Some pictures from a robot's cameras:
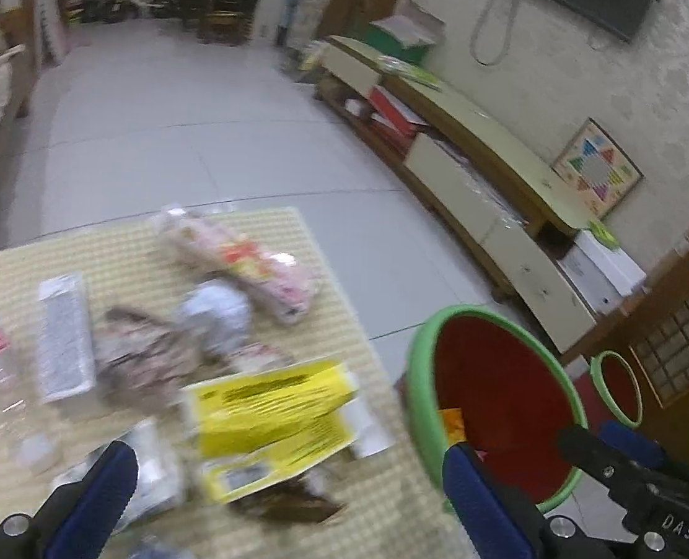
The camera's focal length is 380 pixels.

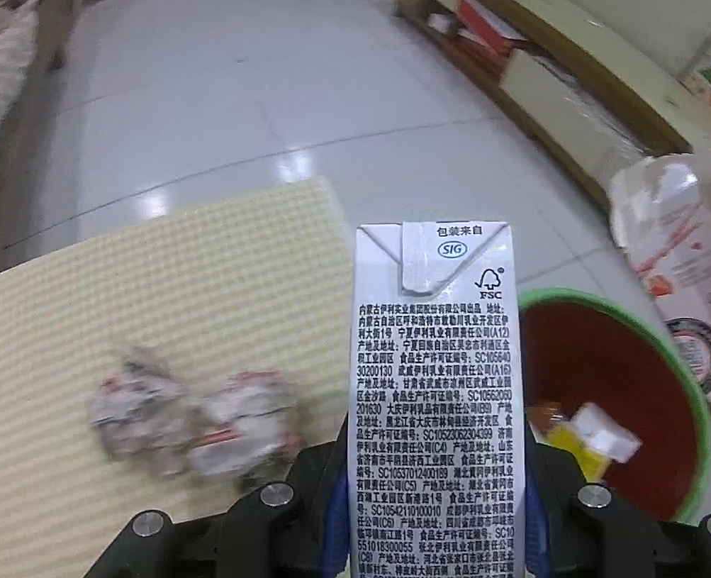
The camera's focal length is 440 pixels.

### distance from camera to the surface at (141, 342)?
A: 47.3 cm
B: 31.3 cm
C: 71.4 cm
B

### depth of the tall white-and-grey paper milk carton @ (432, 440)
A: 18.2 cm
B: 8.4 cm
B

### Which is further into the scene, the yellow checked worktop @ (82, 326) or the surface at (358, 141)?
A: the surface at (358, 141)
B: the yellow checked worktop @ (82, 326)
A

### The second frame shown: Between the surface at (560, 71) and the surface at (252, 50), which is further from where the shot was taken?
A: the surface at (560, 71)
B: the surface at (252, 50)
B

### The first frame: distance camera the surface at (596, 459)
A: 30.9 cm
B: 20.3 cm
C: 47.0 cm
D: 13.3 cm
D

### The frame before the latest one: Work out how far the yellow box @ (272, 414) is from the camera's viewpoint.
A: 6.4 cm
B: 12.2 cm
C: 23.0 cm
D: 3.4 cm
C

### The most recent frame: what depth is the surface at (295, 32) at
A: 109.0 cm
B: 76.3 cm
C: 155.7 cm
C

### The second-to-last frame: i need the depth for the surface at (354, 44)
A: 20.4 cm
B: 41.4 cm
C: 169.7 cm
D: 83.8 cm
C

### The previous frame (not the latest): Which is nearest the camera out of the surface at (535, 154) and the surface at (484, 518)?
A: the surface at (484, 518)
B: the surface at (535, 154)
A

